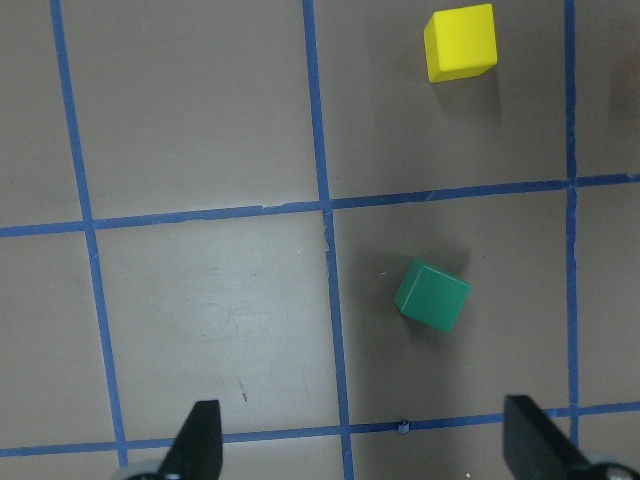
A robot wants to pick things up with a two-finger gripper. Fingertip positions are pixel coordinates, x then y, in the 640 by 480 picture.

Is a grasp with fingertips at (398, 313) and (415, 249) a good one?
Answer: Yes

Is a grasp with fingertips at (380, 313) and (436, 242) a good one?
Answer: Yes

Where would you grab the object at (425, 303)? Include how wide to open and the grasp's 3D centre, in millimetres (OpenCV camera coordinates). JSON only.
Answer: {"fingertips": [[406, 317], [460, 265]], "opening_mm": 72, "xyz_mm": [101, 51, 450]}

